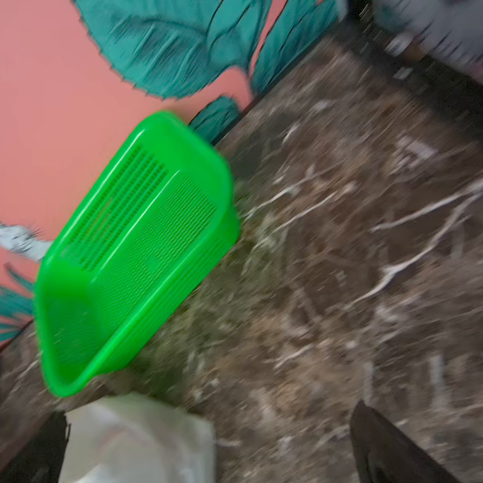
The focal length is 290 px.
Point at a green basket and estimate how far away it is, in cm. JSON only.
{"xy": [150, 230], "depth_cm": 51.6}
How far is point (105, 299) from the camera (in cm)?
53.8
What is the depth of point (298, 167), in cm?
38.2
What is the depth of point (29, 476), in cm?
7.6
